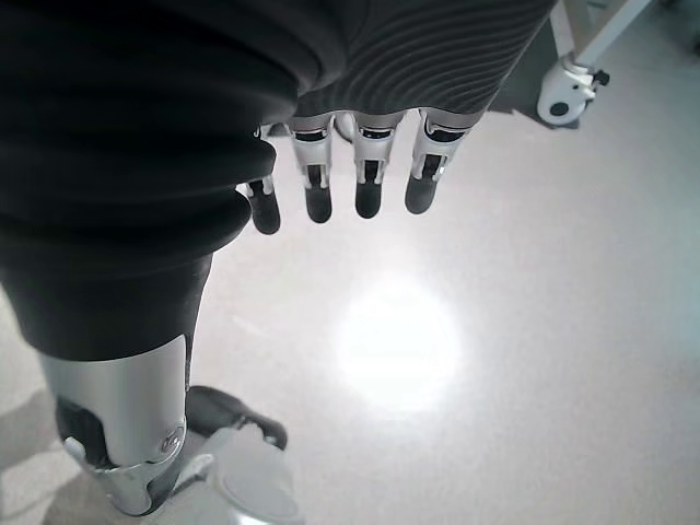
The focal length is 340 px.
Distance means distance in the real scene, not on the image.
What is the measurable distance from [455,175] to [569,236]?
27.2 centimetres

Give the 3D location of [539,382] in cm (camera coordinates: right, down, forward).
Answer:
(34.9, 20.8, 60.4)

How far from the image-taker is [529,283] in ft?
2.176

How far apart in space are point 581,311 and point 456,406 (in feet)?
1.058

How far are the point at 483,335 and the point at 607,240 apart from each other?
1.224 feet

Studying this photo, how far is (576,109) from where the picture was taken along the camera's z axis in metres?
0.757

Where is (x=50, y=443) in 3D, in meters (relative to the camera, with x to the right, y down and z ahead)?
(-0.439, 0.264, 0.496)

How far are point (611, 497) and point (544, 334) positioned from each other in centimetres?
28.0

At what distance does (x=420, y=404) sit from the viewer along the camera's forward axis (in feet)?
1.867

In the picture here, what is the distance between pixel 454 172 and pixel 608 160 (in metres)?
0.405

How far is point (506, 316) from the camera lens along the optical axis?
636 mm

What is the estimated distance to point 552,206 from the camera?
0.732 metres

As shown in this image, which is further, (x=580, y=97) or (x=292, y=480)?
(x=580, y=97)

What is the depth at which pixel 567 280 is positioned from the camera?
2.216 ft

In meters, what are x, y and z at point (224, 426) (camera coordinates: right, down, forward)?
(-0.179, 0.237, 0.499)

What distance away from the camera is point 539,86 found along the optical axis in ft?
2.761

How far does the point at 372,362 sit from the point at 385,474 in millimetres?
171

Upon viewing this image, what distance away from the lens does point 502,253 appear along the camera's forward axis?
26.64 inches

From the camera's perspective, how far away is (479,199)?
2.333 feet
